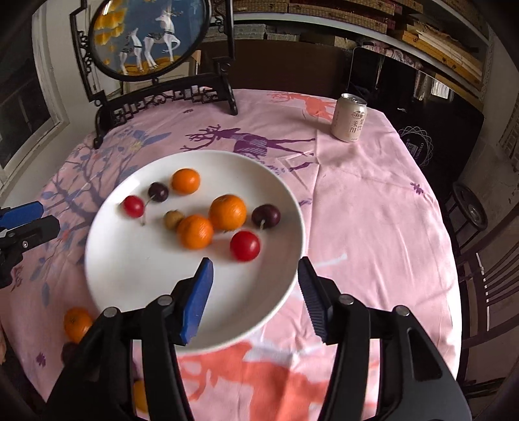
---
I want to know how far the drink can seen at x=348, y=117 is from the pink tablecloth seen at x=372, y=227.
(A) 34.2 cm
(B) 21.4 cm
(B) 21.4 cm
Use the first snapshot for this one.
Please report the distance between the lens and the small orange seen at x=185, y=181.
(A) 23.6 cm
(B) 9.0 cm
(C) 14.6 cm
(A) 23.6 cm
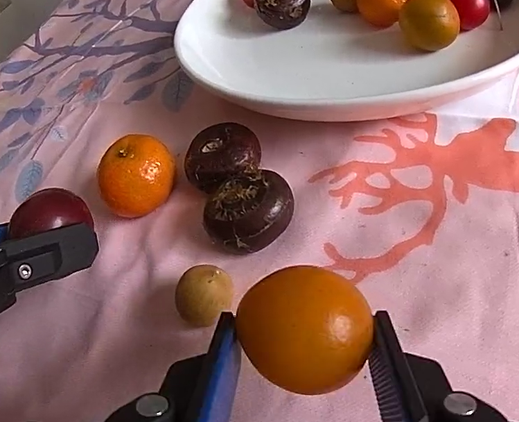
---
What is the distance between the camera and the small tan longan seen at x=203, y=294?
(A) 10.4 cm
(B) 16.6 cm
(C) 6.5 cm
(B) 16.6 cm
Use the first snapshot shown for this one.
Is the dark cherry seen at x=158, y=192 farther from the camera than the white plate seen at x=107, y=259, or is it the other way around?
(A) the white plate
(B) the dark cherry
(B) the dark cherry
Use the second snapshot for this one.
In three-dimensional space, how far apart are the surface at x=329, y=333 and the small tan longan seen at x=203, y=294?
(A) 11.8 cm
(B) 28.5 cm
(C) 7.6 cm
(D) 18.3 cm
(C) 7.6 cm
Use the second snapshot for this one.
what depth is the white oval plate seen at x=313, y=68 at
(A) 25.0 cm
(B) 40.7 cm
(A) 25.0 cm
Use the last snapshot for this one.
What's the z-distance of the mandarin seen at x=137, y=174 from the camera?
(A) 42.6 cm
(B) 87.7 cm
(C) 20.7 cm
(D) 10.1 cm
(C) 20.7 cm
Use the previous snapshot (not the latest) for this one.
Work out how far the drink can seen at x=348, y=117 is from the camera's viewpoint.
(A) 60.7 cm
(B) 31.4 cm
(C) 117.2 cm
(B) 31.4 cm
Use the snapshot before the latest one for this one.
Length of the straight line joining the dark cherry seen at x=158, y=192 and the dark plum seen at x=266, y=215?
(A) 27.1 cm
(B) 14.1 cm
(B) 14.1 cm
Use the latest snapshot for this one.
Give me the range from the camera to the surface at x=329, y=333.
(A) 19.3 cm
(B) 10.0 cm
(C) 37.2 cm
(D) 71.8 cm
(B) 10.0 cm
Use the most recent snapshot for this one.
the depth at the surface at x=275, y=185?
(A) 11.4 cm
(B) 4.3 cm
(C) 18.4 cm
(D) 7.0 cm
(C) 18.4 cm
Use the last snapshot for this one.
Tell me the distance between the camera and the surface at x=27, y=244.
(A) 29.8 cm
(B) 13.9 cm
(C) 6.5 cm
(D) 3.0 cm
(B) 13.9 cm
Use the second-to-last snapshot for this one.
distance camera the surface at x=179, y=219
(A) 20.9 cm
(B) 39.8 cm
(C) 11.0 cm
(A) 20.9 cm
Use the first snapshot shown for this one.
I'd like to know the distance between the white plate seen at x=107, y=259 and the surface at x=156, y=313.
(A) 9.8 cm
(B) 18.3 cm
(B) 18.3 cm
